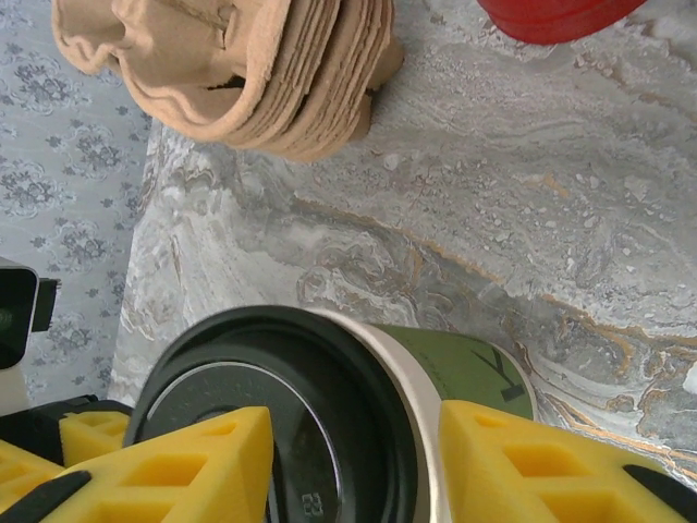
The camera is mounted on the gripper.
1. does the gripper need to shift right to line up with the red cup at [542, 22]
yes
2. How far is the red cup at [542, 22] from where the picture was taken? In cm, please. Number only.
18.1
3. To aim the TCP right at the red cup at [542, 22], is that up or down in the image?
up
